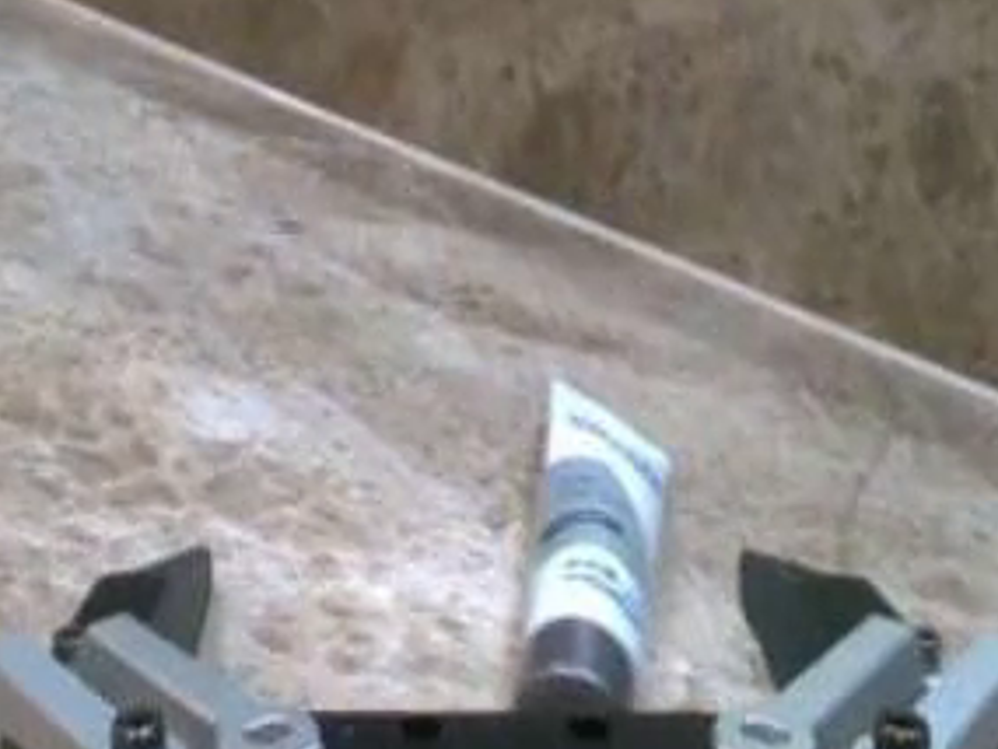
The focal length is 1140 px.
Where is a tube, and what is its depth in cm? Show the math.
Location: (593, 526)
Edges: (532, 541), (661, 556)
Apparent span = √((661 - 532)² + (556 - 541)²) = 130 px
Physical span ≈ 2.7 cm
Depth = focal length × physical span / apparent span = 1140 × 2.7 / 130 = 23.7 cm
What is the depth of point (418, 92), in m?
0.446
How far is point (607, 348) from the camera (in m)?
0.344
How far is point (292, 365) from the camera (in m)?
0.300
